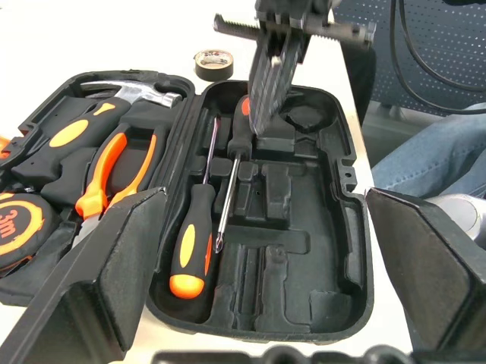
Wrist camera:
Question: The orange-and-black handle at [190, 251]: how wide? I need it in cm.
Answer: 2.3 centimeters.

Question: how long is the orange-and-black handle at [190, 251] actually, not in the image
Options: 4.2 centimeters | 8.3 centimeters
Answer: 8.3 centimeters

Question: How long would a straight line from the orange-and-black handle at [190, 251] to the dark tape roll at [214, 62] be?
Options: 44.1 centimeters | 26.7 centimeters
Answer: 26.7 centimeters

Question: How far is the dark tape roll at [214, 62] from where the picture was taken?
Options: 37.7 centimeters | 22.0 centimeters
Answer: 37.7 centimeters

Question: At what distance from the camera does the orange-and-black handle at [190, 251] appear?
Options: 32.6 centimeters | 91.3 centimeters | 19.4 centimeters | 54.5 centimeters
Answer: 19.4 centimeters

